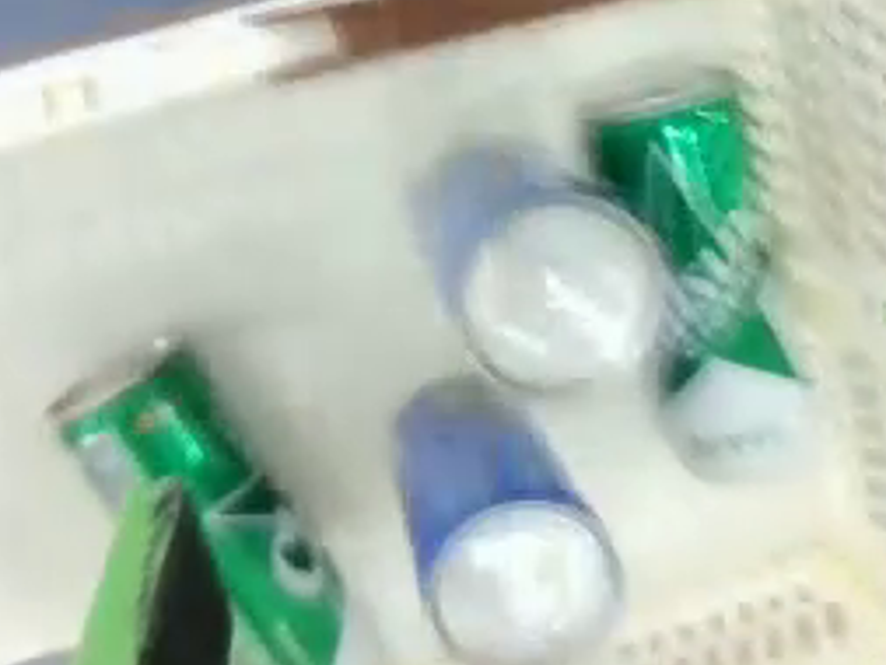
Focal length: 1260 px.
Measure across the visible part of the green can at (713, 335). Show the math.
Physical span ≈ 13.9 cm
Edge pixels: (655, 82), (747, 478)
Span in pixels = √((747 - 655)² + (478 - 82)²) = 407 px
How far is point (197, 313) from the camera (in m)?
0.417
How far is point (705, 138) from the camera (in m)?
0.390
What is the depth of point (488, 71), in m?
0.422
